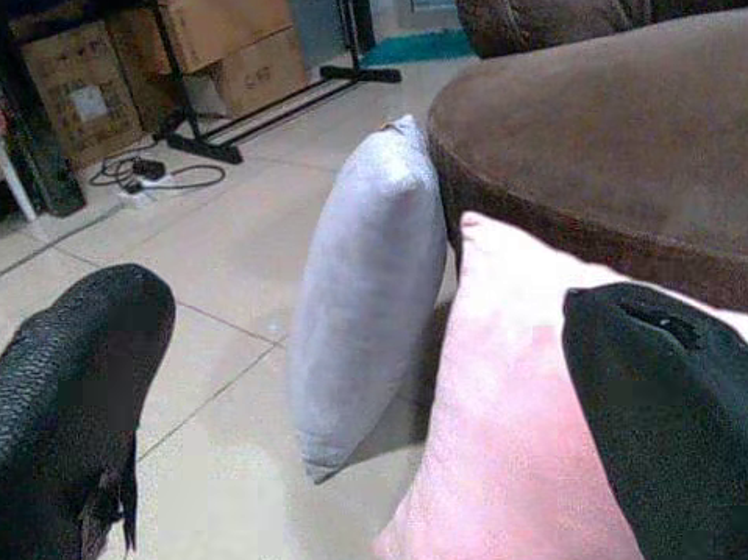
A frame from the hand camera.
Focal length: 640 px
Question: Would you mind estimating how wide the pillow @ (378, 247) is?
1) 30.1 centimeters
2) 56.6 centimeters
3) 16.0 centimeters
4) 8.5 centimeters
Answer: 3)

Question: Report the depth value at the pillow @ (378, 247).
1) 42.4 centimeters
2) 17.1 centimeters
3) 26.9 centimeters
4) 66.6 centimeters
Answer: 4)

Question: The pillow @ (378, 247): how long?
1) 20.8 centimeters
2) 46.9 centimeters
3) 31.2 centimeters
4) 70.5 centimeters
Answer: 2)

